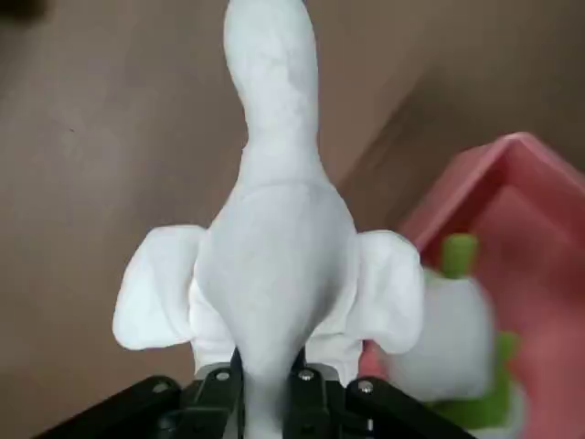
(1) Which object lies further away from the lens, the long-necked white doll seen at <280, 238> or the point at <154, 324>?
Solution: point at <154, 324>
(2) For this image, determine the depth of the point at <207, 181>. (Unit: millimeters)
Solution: 404
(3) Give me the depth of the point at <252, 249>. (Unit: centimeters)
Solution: 13.4
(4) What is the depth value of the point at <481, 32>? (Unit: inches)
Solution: 14.7
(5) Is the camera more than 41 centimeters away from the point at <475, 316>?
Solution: no
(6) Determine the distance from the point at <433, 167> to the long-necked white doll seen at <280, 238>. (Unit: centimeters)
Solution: 31.3
